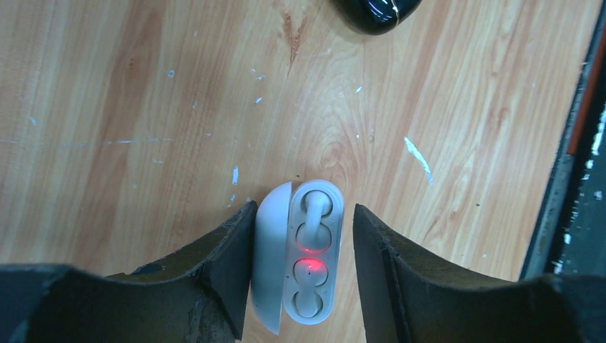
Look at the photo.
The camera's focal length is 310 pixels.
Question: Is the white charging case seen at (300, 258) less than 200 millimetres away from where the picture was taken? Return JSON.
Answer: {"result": true}

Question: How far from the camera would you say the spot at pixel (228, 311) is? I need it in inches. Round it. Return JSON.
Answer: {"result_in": 3}

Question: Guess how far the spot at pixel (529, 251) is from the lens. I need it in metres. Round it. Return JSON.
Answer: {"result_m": 0.22}

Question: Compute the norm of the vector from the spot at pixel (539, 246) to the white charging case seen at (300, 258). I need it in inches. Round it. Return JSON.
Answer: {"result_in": 8}

